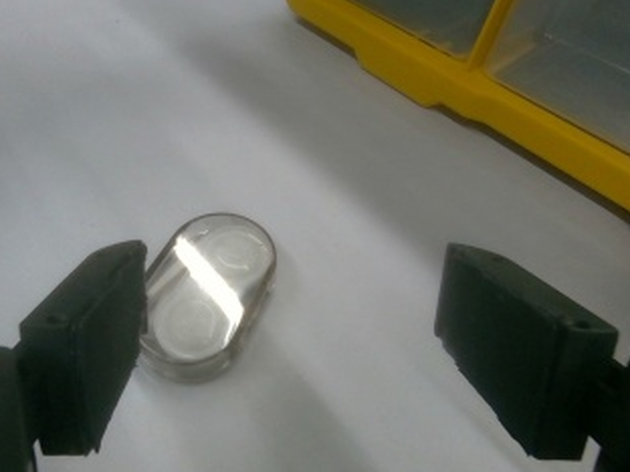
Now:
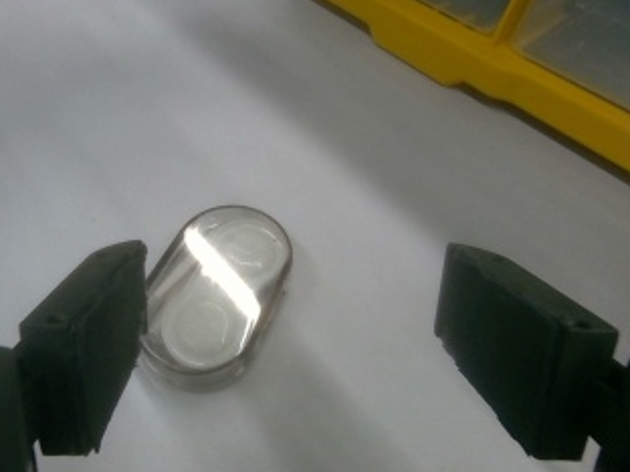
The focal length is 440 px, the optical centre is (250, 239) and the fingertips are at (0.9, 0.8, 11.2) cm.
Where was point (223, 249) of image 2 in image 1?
[212, 253]
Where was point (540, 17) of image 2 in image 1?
[510, 45]
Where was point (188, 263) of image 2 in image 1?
[178, 267]
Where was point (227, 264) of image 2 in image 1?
[214, 268]
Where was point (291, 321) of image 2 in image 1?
[275, 320]
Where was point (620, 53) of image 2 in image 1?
[582, 80]
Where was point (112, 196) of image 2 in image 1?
[109, 203]
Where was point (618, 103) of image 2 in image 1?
[581, 125]
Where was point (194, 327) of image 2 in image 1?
[184, 323]
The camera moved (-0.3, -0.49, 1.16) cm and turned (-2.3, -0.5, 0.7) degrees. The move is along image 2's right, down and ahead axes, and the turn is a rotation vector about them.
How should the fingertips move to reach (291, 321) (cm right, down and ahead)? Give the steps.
Same point in image 1: (275, 320)
Lens distortion: small
Without the rotation = (275, 320) rotated by (2.3, 0.5, -0.7) degrees = (280, 302)
Disparity in y = 302 − 321 = -19 px
Pixels from centre = 302 − 239 = 63 px
Depth = (focal length × move down − pixels from centre × move ahead) / disparity = (440 × (-0.49) − 63 × 1.16) / (-19) = (-215.6 − 73.08) / (-19) = -288.68 / (-19) = 15.2 cm
Right of the camera = (x − centre x) × depth / focal length = (291 − 250) × 15.2 / 440 = 1.4 cm
Down from the camera = (y − centre y) × depth / focal length = (321 − 239) × 15.2 / 440 = 2.8 cm
Offset = (right, down, depth) − fingertips = (1.4, 2.8, 15.2) − (0.9, 0.8, 11.2) = (0.5, 2.0, 4.0) cm
Between the fingers? no
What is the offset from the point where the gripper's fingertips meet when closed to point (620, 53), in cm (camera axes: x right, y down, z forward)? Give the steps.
Same point in image 1: (582, 80)
Lens distortion: small
Without the rotation = (582, 80) rotated by (2.3, 0.5, -0.7) degrees = (591, 54)
Disparity in x = 591 − 620 = -29 px
Pixels from centre = 591 − 250 = 341 px
Depth = (focal length × move right − pixels from centre × move ahead) / disparity = (440 × (-0.3) − 341 × 1.16) / (-29) = (-132 − 395.56) / (-29) = -527.56 / (-29) = 18.2 cm
Right of the camera ≈ 15.5 cm
Down from the camera ≈ -7.8 cm
Offset = (right, down, depth) − fingertips = (15.5, -7.8, 18.2) − (0.9, 0.8, 11.2) = (14.6, -8.6, 7.0) cm
Between the fingers? no
